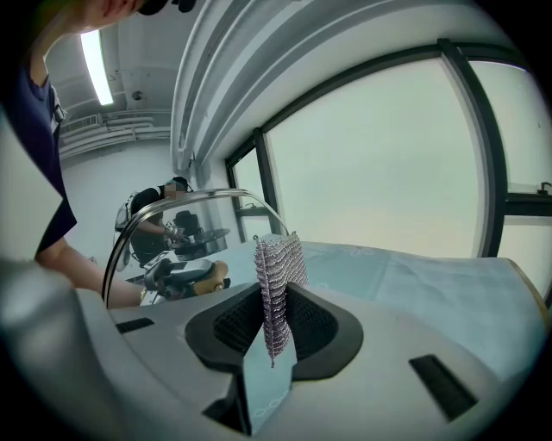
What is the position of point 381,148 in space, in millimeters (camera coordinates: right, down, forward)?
(638, -425, 583)

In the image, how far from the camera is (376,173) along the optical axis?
2.143 ft

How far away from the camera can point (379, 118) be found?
1.733 ft

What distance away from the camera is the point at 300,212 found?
3.981 ft

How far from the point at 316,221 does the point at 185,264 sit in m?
1.049

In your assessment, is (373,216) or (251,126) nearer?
(373,216)

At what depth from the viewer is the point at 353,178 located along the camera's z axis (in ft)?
2.547

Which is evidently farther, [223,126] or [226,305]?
[223,126]

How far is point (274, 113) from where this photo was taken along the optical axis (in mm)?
1018

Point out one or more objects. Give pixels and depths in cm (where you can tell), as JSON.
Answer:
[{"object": "scrubber", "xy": [279, 283], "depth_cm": 9.4}, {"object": "lid", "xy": [164, 222]}, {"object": "knob", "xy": [213, 276], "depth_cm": 19.0}]

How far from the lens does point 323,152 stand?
0.884m

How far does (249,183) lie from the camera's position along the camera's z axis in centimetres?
176.2

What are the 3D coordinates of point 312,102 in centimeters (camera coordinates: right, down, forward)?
(30.4, -93.9, 79.8)

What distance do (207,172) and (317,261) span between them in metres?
2.301

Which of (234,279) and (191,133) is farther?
(191,133)

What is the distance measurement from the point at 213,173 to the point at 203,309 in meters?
2.208

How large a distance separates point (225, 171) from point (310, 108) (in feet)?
5.297

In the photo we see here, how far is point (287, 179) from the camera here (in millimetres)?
1238
